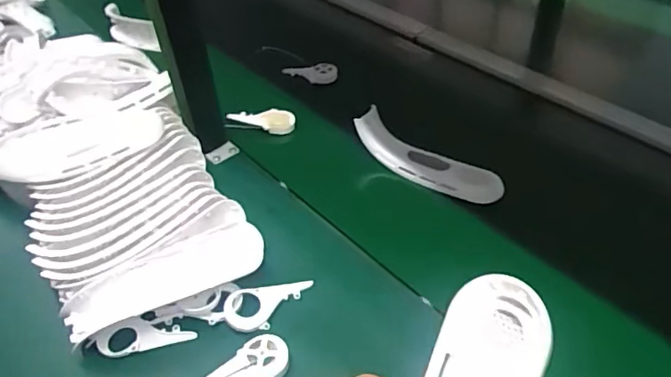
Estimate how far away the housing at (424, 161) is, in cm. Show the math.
Endpoints: (353, 120), (496, 201)
Physical size ≈ 20.8 cm
Size in the image = √((496 − 353)² + (201 − 120)²) = 164 px
Focal length ≈ 520 px
Depth = focal length × physical size / size in the image = 520 × 20.8 / 164 = 66.0 cm
